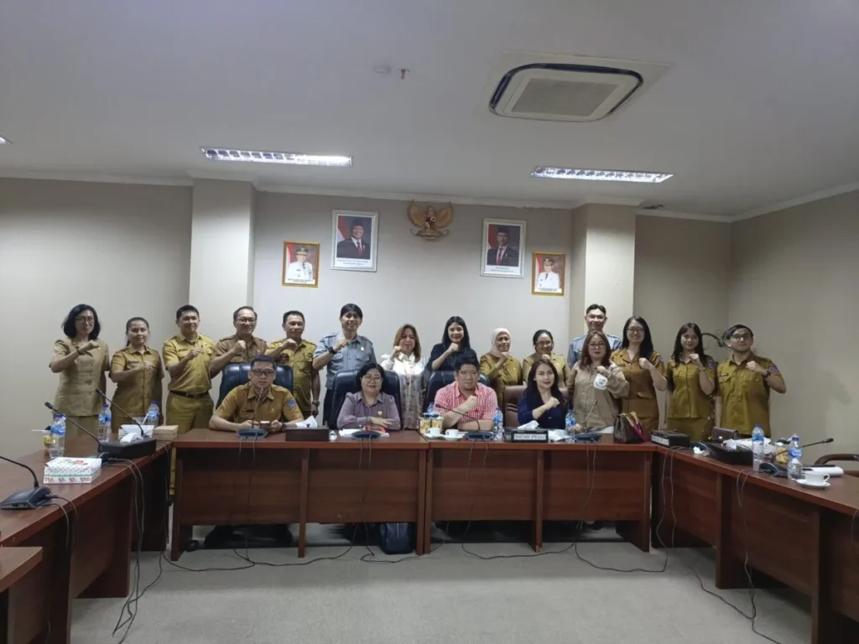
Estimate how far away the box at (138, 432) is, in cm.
401.2
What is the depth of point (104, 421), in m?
3.852
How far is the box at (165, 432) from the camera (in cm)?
411.2
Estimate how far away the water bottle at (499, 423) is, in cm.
439.2
